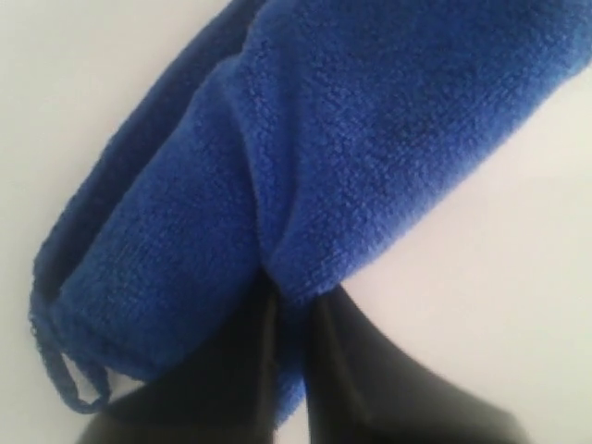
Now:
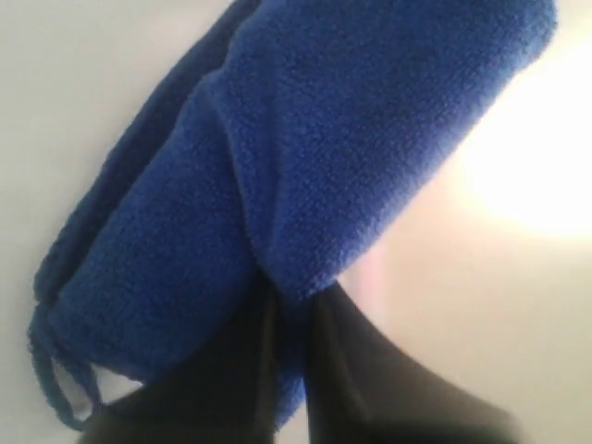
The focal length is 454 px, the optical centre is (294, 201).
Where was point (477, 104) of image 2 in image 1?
moved
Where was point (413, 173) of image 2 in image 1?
moved
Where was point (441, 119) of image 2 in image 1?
moved
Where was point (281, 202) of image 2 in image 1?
moved
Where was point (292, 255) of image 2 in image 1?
moved
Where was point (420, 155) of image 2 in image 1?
moved
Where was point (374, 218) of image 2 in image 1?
moved
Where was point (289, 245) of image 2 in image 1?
moved
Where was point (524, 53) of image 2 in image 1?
moved
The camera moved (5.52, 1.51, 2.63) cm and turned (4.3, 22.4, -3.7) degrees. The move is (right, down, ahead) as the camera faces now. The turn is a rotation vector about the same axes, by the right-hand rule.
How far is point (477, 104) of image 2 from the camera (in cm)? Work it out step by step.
Match in image 1: it moved, so can't triangulate
Depth by eye ≈ 10.6 cm
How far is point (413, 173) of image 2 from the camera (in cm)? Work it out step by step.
Match in image 1: it moved, so can't triangulate
Depth by eye ≈ 10.5 cm
